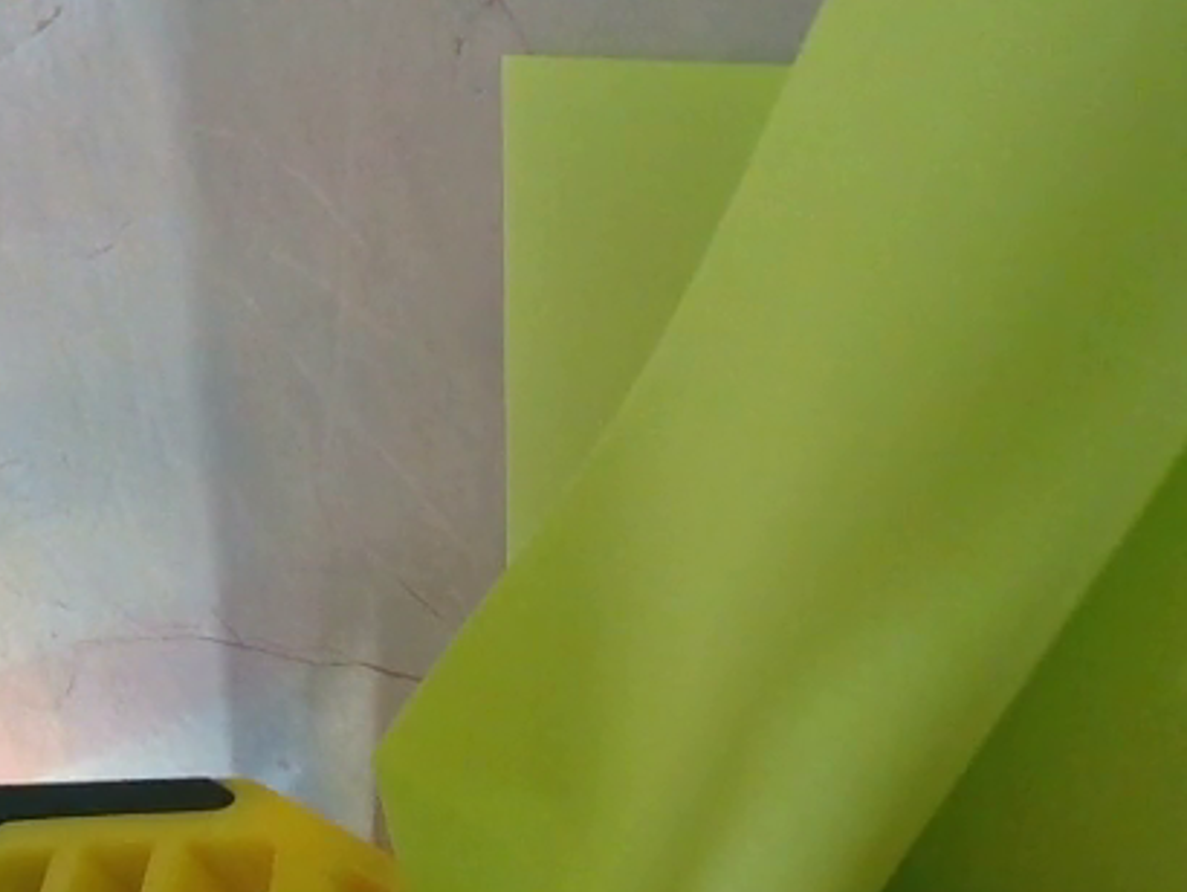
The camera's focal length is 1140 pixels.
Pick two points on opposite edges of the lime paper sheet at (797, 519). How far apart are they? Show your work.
Actual span ≈ 3.1 cm
Edges: (626, 402), (1023, 674)
Span in pixels = sqrt((1023 - 626)^2 + (674 - 402)^2) = 481 px
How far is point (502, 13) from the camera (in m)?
0.084
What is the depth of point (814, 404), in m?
0.066
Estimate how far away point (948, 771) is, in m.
0.072
